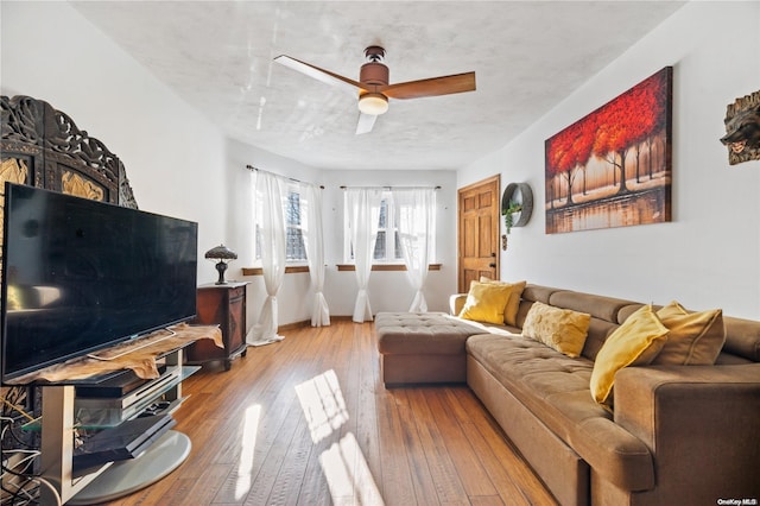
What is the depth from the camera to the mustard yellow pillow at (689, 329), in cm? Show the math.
Edges: (657, 317), (723, 317)
True size across the line of sight: about 26.9 cm
Size in the image = 723 - 657 = 66 px
Focal length: about 350 px
Depth = focal length * true size / size in the image = 350 * 26.9 / 66 = 142.7 cm
